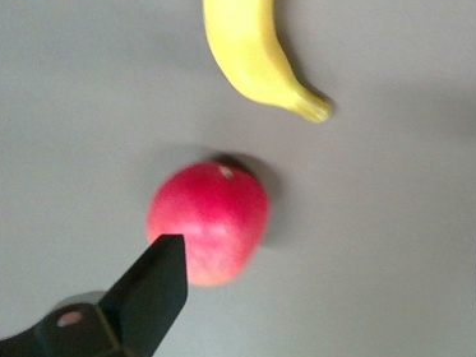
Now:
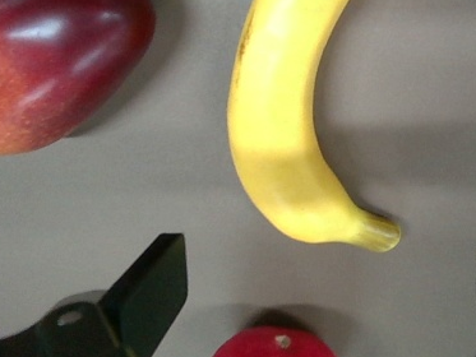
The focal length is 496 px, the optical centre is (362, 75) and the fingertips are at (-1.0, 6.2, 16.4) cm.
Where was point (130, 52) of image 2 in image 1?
out of view
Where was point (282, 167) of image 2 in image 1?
[241, 39]
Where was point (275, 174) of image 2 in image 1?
[234, 42]
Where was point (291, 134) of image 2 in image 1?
[250, 13]
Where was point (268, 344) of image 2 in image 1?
[213, 171]
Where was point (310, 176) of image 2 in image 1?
[263, 50]
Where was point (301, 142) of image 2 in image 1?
[258, 21]
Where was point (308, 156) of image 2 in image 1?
[262, 34]
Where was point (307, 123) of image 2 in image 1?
[265, 7]
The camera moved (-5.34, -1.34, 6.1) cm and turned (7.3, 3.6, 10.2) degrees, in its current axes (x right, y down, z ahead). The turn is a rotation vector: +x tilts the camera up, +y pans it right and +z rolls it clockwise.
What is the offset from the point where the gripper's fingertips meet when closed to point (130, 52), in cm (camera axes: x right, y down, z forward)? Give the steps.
In image 1: out of view, so can't triangulate
Estimated depth ~ 21.2 cm
Right of the camera = (x - centre x) * depth / focal length = (130 - 362) * 21.2 / 496 = -9.9 cm
Down from the camera = (y - centre y) * depth / focal length = (52 - 75) * 21.2 / 496 = -1.0 cm
Offset = (right, down, depth) - fingertips = (-9.9, -1.0, 21.2) - (-1.0, 6.2, 16.4) = (-8.9, -7.2, 4.8) cm
If I closed now, would that point be between the fingertips? no
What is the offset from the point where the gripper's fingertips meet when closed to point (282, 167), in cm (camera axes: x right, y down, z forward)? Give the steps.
In image 1: (241, 39)
Lens distortion: small
Without the rotation = (241, 39) rotated by (-7.3, -3.6, -10.2) degrees = (208, 127)
Parallax in x = 208 - 282 = -74 px
Pixels from centre = 208 - 362 = -154 px
Depth = (focal length * move right - pixels from centre * move ahead) / parallax = (496 * (-5.34) - (-154) * 6.1) / (-74) = (-2648.64 - (-939.4)) / (-74) = -1709.24 / (-74) = 23.1 cm
Right of the camera = (x - centre x) * depth / focal length = (282 - 362) * 23.1 / 496 = -3.7 cm
Down from the camera = (y - centre y) * depth / focal length = (167 - 75) * 23.1 / 496 = 4.3 cm
Offset = (right, down, depth) - fingertips = (-3.7, 4.3, 23.1) - (-1.0, 6.2, 16.4) = (-2.7, -1.9, 6.7) cm
If I closed now, would that point be between the fingertips? no
